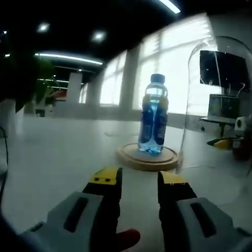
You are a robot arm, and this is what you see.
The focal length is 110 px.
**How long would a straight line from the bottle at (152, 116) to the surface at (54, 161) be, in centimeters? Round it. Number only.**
27

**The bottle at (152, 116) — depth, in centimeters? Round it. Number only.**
26

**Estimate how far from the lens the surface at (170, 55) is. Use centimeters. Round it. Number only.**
150

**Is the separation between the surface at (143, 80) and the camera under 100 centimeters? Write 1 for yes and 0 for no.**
0

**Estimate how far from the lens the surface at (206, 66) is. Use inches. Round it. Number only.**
29

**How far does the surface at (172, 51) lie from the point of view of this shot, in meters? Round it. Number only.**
1.47

